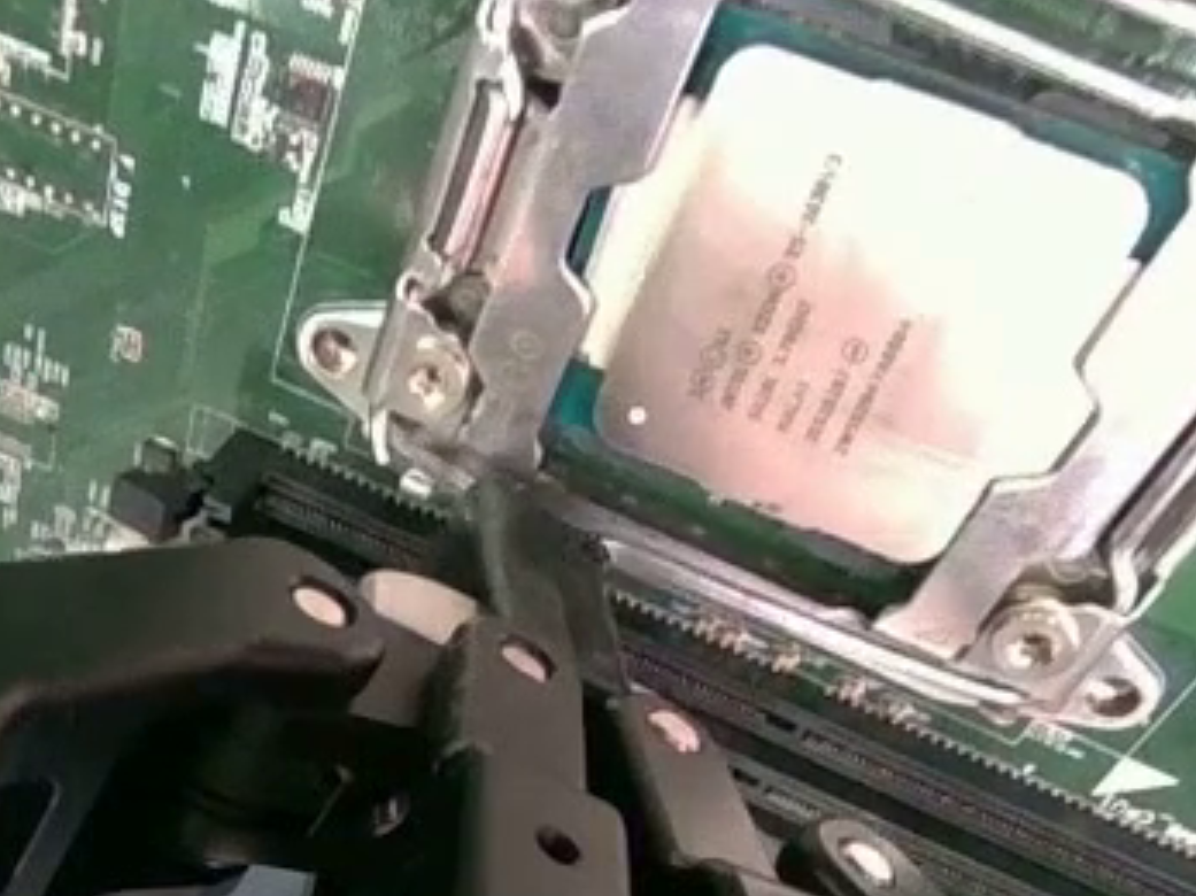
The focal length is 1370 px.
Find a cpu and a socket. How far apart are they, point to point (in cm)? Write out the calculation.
Cpu: at (866, 294), depth ≈ 12.6 cm
Socket: at (604, 194), depth ≈ 13.0 cm
Gap across the image ≈ 2.6 cm
Depth gap = 13.0 - 12.6 = 0.4 cm
Straight-line distance = √(gap across the image² + depth gap²) = √(2.6² + 0.4²) = 2.6 cm
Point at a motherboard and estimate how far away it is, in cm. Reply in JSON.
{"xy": [49, 98], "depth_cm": 15.1}
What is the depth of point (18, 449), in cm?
18.3
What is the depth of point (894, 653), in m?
0.154
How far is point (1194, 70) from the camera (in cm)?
11.2
